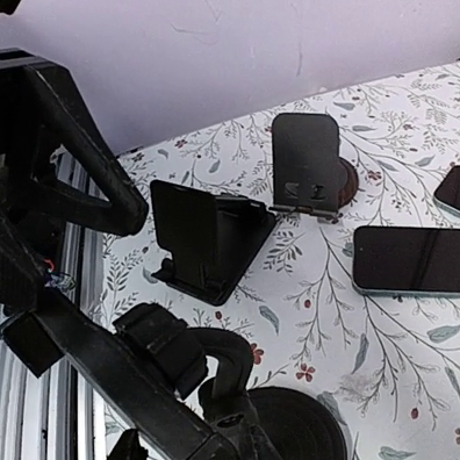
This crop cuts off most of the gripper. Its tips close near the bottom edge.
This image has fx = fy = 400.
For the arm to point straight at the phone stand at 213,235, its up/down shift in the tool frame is 4 centimetres down.
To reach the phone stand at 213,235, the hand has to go right.
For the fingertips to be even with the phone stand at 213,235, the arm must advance 22 centimetres.
